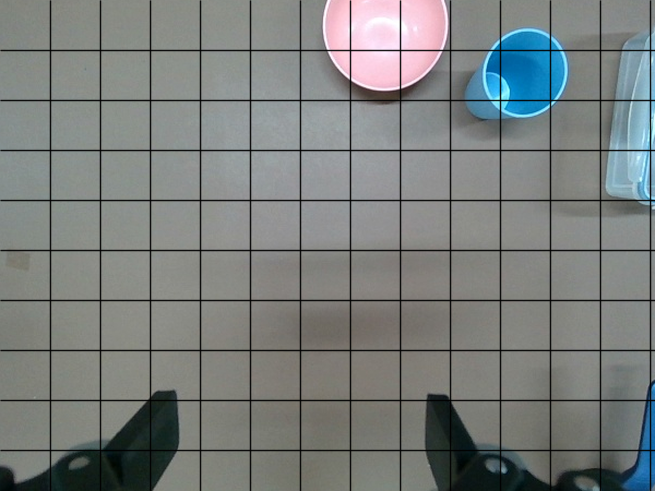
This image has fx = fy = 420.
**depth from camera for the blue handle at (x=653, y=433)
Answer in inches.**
19.0 inches

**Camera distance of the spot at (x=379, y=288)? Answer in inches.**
21.7 inches

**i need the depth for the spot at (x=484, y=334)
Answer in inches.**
22.0 inches

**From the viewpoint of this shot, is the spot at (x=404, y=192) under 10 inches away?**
No

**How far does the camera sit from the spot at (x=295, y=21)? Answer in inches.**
19.9 inches

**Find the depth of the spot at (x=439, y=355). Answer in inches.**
22.2 inches

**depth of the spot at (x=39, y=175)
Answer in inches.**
21.2 inches

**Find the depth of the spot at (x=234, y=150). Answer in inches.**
20.8 inches

